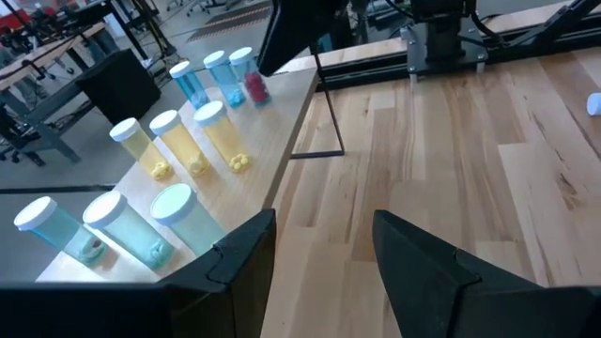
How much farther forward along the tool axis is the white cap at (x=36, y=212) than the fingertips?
9.5 cm

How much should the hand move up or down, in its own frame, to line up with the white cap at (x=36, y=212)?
4.6 cm down

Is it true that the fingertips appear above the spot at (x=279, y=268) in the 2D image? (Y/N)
Y

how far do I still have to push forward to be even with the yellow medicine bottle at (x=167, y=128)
15.5 cm

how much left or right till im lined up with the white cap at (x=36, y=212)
20.1 cm left

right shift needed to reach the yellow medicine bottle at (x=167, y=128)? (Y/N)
N

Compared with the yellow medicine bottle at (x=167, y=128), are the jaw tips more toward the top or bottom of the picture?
bottom

